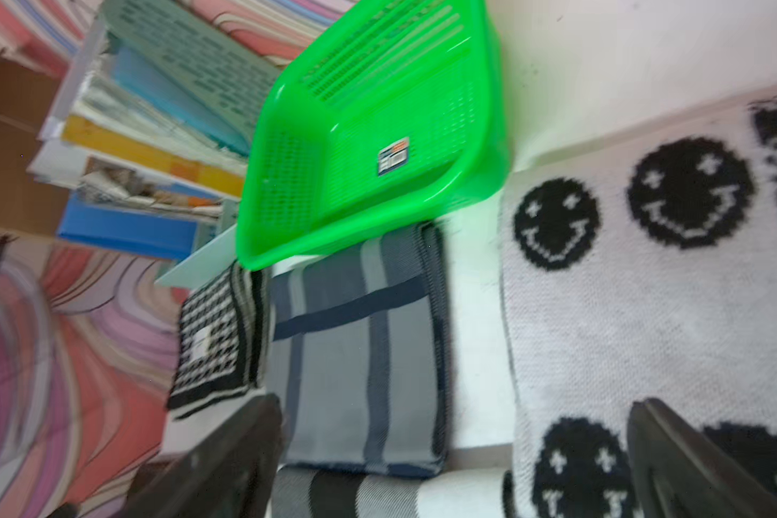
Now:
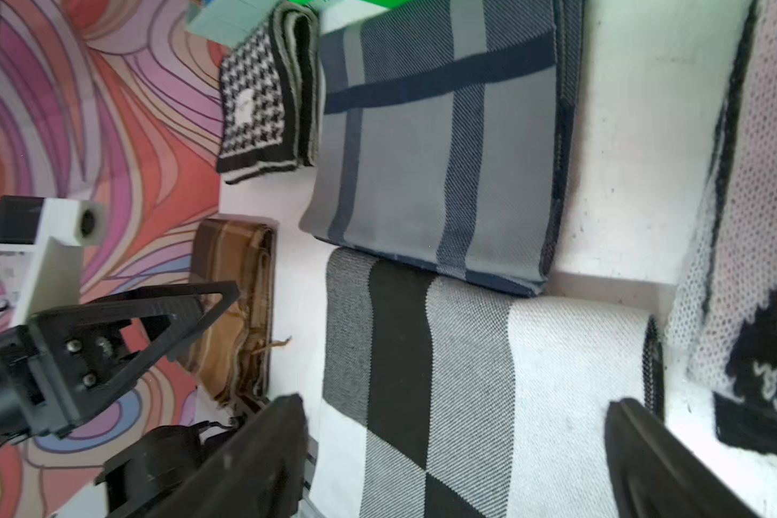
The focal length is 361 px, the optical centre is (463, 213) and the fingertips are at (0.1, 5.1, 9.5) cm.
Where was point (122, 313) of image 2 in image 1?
out of view
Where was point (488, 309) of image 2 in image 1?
[403, 497]
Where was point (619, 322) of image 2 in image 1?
[487, 483]
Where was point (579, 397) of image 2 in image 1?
out of view
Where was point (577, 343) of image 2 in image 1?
[463, 509]
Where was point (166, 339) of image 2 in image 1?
out of view
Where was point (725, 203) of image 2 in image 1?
[516, 381]
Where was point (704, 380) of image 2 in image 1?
[524, 513]
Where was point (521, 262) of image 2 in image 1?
[420, 448]
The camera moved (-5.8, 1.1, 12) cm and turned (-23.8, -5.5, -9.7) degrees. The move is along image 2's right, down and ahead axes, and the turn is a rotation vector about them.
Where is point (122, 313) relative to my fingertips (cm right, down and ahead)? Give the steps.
In image 1: out of view, so can't triangulate
Depth by eye ~ 23.8 cm
Right of the camera ~ -22.5 cm
Down from the camera ~ 6.1 cm
Offset = (right, down, depth) - fingertips = (-22.5, 6.1, 23.8) - (0.1, 5.1, 9.5) = (-22.6, 1.0, 14.3) cm
Between the fingers? no
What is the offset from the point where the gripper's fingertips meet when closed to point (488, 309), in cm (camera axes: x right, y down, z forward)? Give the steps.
In image 1: (403, 497)
Lens distortion: small
With the camera's turn undone = (403, 497) rotated by (23.8, 5.5, 9.7) degrees = (420, 296)
Shift in x = 420 - 488 = -68 px
Pixels from centre = 420 - 463 = -43 px
Depth = (focal length * move right - pixels from centre * move ahead) / shift = (361 * (-5.8) - (-43) * 12) / (-68) = (-2093.8 - (-516)) / (-68) = -1577.8 / (-68) = 23.2 cm
Right of the camera ~ 1.7 cm
Down from the camera ~ 5.7 cm
Offset = (right, down, depth) - fingertips = (1.7, 5.7, 23.2) - (0.1, 5.1, 9.5) = (1.6, 0.6, 13.7) cm
Between the fingers? no
